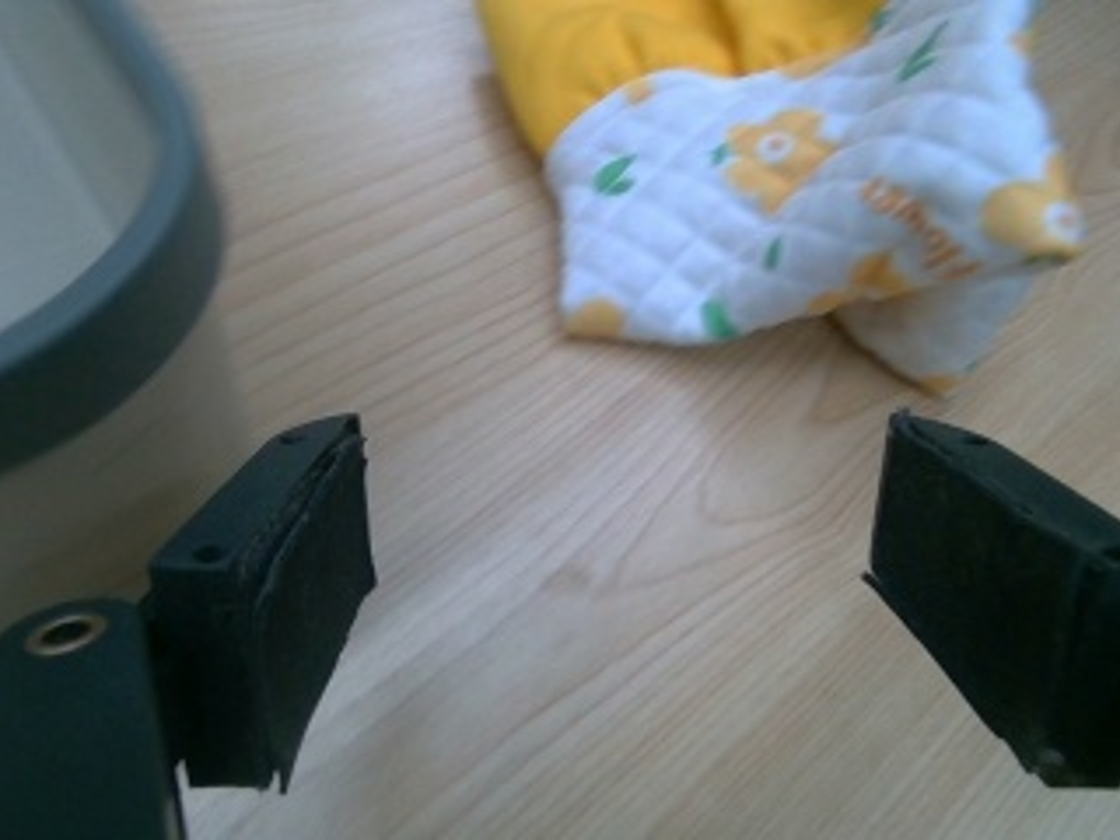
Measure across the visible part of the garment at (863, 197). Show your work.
Physical size ~ 11.7 cm
Endpoints: (554, 197), (1076, 197)
Size in the image = 1076 - 554 = 522 px
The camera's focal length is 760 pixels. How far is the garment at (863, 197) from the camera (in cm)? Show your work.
Distance = focal length * physical size / size in the image = 760 * 11.7 / 522 = 17.0 cm
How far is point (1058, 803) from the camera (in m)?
0.153
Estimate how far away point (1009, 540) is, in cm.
7.6
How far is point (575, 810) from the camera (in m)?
0.142
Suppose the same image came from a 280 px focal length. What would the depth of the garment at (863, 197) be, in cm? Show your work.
Distance = focal length * physical size / size in the image = 280 * 11.7 / 522 = 6.3 cm
